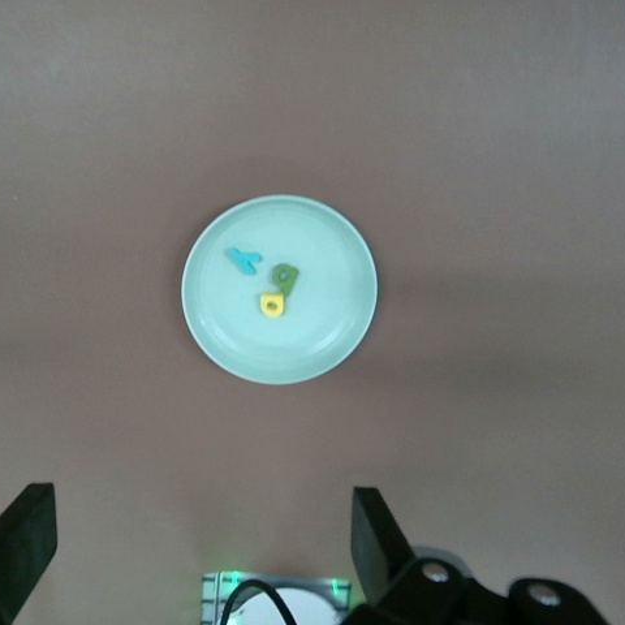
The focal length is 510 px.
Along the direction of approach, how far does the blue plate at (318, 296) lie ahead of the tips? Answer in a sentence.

Looking down the gripper's axis, the fingertips are behind the blue plate by 37 cm.

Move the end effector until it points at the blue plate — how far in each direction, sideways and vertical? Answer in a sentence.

Centering the claw on the blue plate means moving it 9 cm right and 4 cm up.

